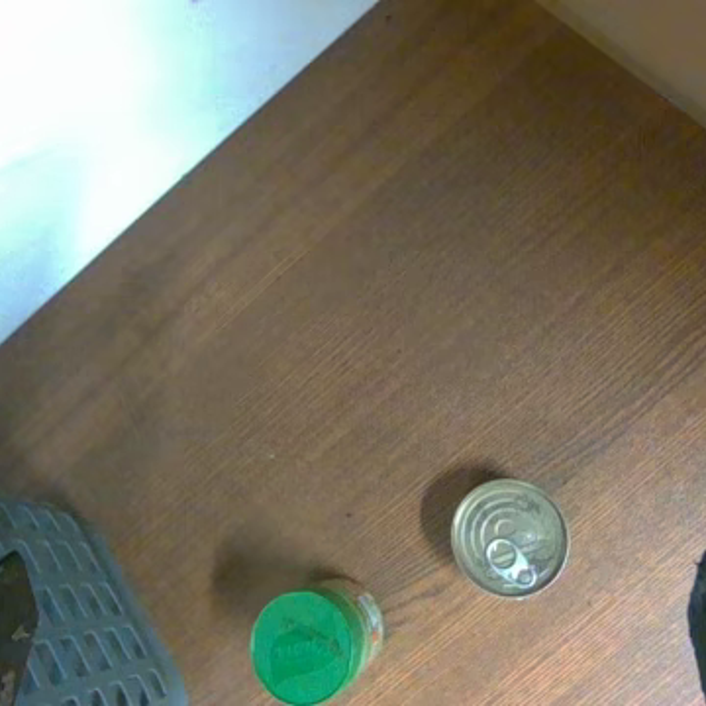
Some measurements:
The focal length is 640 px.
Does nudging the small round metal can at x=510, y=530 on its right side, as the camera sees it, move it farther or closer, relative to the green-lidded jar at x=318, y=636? closer
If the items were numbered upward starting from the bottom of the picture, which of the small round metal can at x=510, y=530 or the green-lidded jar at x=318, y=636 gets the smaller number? the green-lidded jar
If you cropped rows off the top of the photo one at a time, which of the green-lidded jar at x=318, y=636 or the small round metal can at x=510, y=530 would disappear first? the small round metal can
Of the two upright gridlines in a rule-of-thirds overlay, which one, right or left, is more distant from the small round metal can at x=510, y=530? left
